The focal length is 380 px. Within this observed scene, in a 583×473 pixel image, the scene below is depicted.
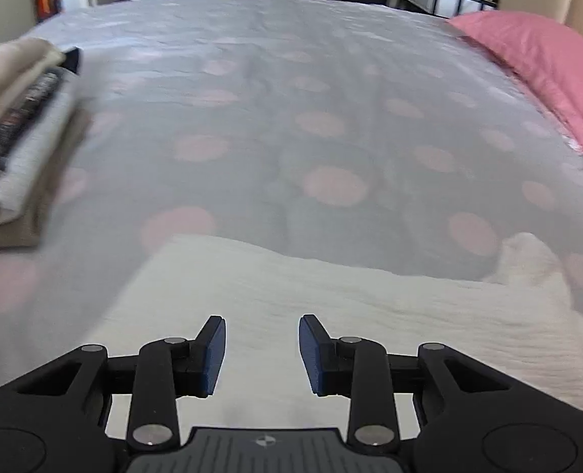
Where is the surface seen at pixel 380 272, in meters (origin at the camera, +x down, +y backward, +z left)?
(0.035, -0.354, -0.085)

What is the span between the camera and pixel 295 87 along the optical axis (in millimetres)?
627

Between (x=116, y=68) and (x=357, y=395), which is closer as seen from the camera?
(x=357, y=395)

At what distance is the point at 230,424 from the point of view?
0.241m

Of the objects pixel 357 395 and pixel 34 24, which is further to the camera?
pixel 34 24

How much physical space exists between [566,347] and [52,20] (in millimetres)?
1665

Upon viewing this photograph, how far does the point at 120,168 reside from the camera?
0.424 m

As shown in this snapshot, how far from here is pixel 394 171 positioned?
48.1cm

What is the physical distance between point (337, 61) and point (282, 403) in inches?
27.76

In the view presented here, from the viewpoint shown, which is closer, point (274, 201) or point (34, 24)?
point (274, 201)

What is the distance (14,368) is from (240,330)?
7.83 inches

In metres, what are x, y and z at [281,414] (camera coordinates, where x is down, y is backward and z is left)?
(0.128, -0.251, 0.006)

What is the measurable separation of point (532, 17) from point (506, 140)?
2.154ft

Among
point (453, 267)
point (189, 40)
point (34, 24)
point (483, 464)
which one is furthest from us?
point (34, 24)

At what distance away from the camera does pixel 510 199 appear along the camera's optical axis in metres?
0.473

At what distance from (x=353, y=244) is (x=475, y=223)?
0.173 meters

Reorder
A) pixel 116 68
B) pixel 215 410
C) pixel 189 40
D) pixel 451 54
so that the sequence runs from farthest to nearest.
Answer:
pixel 451 54 → pixel 189 40 → pixel 116 68 → pixel 215 410

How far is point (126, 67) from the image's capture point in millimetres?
656

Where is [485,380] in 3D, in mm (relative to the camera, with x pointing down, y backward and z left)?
(34, -77, -47)

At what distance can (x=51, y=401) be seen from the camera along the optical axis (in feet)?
0.196

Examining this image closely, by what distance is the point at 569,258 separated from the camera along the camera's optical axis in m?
0.401

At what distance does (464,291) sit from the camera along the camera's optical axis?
351mm

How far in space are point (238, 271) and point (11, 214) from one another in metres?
0.232
